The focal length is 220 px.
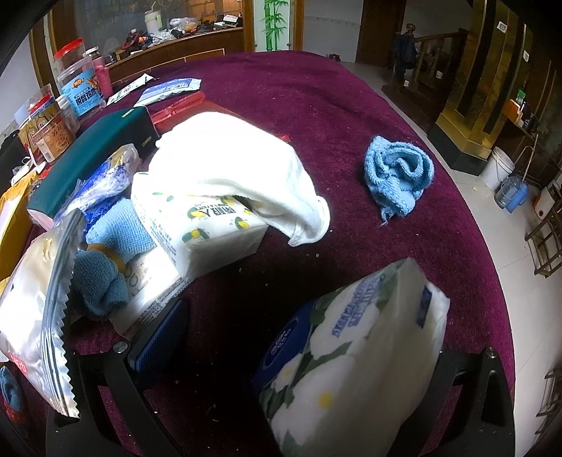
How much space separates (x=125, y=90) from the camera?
349mm

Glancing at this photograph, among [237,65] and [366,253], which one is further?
[237,65]

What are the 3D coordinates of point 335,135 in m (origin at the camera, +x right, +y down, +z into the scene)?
(0.057, -0.104, 0.202)

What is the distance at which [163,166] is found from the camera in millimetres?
97

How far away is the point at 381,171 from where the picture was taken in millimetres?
135

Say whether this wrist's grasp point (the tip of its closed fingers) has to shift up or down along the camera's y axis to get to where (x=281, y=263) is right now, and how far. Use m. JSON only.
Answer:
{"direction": "up", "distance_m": 0.021}

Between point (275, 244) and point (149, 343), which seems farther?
point (275, 244)

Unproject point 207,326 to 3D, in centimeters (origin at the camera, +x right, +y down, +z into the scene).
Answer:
(-3.9, 4.8, 10.5)

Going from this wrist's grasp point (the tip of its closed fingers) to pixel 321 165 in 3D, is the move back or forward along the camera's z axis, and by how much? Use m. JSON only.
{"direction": "forward", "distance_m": 0.045}

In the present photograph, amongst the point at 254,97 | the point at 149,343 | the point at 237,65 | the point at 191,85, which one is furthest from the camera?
the point at 237,65

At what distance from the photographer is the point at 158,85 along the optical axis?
0.996 feet

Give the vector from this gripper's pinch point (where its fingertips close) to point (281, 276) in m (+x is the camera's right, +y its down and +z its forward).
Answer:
(-0.001, -0.014, -0.008)

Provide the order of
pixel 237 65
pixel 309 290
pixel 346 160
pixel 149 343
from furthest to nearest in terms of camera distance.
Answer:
pixel 237 65 → pixel 346 160 → pixel 309 290 → pixel 149 343

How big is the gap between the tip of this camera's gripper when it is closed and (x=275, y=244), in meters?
0.032

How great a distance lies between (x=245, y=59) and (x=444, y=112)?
1904 mm

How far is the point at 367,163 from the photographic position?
0.141 m

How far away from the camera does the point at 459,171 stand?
4.515 feet

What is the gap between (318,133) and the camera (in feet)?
0.666

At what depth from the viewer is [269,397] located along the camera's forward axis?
0.204 feet

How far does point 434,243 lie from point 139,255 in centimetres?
19.7

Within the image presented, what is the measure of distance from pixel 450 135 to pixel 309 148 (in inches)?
78.77

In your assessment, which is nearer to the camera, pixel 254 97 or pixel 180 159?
pixel 180 159

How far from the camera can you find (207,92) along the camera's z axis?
27.8 centimetres

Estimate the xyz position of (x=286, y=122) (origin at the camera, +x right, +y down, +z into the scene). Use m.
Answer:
(0.007, -0.126, 0.215)

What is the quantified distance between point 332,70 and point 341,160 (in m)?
0.340

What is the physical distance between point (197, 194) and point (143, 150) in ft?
0.479
